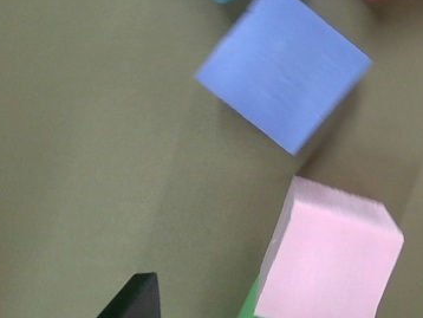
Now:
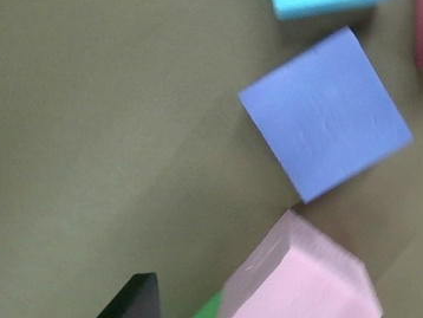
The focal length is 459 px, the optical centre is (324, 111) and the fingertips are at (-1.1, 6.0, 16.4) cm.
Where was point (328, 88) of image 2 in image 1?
[275, 42]
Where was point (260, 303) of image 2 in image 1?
[286, 263]
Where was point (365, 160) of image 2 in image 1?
[333, 96]
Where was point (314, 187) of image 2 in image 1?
[297, 138]
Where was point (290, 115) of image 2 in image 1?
[249, 79]
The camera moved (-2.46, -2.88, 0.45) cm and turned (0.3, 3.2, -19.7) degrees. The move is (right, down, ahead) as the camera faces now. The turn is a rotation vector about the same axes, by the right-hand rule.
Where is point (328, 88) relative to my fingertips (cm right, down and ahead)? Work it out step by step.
Same point in image 1: (275, 42)
Lens distortion: small
Without the rotation = (275, 42) rotated by (-0.3, -3.2, 19.7) degrees = (275, 27)
Disparity in y = 27 − 88 = -61 px
Pixels from centre = 27 − 111 = -84 px
Depth = (focal length × move down − pixels from centre × move ahead) ÷ disparity = (459 × (-2.88) − (-84) × 0.45) ÷ (-61) = (-1321.92 − (-37.8)) ÷ (-61) = -1284.12 ÷ (-61) = 21.1 cm
Right of the camera = (x − centre x) × depth ÷ focal length = (328 − 324) × 21.1 ÷ 459 = 0.2 cm
Down from the camera = (y − centre y) × depth ÷ focal length = (88 − 111) × 21.1 ÷ 459 = -1.1 cm
Offset = (right, down, depth) − fingertips = (0.2, -1.1, 21.1) − (-1.1, 6.0, 16.4) = (1.3, -7.1, 4.7) cm
Between the fingers? no
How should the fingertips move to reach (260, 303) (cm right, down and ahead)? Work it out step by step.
Same point in image 1: (286, 263)
Lens distortion: small
Without the rotation = (286, 263) rotated by (-0.3, -3.2, 19.7) degrees = (210, 241)
Disparity in y = 241 − 303 = -62 px
Pixels from centre = 241 − 111 = 130 px
Depth = (focal length × move down − pixels from centre × move ahead) ÷ disparity = (459 × (-2.88) − 130 × 0.45) ÷ (-62) = (-1321.92 − 58.5) ÷ (-62) = -1380.42 ÷ (-62) = 22.3 cm
Right of the camera = (x − centre x) × depth ÷ focal length = (260 − 324) × 22.3 ÷ 459 = -3.1 cm
Down from the camera = (y − centre y) × depth ÷ focal length = (303 − 111) × 22.3 ÷ 459 = 9.3 cm
Offset = (right, down, depth) − fingertips = (-3.1, 9.3, 22.3) − (-1.1, 6.0, 16.4) = (-2.0, 3.3, 5.9) cm
Between the fingers? no
